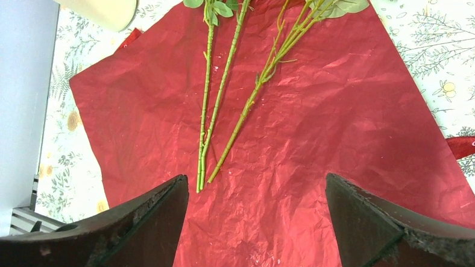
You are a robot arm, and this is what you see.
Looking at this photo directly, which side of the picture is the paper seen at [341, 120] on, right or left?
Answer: right
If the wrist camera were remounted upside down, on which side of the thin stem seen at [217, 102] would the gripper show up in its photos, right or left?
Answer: left
